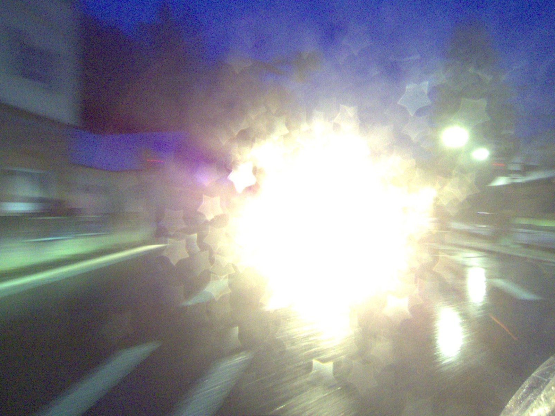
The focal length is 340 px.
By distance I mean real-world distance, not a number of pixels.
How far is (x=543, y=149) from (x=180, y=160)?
2853 cm

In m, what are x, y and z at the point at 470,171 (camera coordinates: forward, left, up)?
(47.25, -26.00, 4.83)

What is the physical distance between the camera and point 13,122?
9.68 metres

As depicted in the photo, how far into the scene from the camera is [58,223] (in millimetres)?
7913

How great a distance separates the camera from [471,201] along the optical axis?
4732 cm

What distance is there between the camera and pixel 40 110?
34.3 ft

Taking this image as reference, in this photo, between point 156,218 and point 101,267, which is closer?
point 101,267

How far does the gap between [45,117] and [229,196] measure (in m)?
37.7

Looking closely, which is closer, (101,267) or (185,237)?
(101,267)

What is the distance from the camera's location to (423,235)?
14767 millimetres

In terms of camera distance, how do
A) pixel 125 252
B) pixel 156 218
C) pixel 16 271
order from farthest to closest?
pixel 156 218 → pixel 125 252 → pixel 16 271

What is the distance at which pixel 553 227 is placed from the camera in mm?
26496

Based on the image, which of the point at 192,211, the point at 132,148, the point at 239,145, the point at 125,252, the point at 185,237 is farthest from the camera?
the point at 239,145

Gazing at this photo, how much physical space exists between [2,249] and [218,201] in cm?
3308

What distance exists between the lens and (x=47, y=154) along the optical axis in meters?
10.9

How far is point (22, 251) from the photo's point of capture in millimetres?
6743

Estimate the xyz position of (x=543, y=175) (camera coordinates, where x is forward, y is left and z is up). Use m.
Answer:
(26.09, -19.62, 2.35)

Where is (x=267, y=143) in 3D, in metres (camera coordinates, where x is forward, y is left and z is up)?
(47.52, 1.44, 8.59)

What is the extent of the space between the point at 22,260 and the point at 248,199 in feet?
136

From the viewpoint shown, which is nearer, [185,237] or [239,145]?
[185,237]

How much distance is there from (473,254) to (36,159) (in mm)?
13690

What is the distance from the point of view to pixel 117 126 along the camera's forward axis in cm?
4513

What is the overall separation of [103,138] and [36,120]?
20810 mm
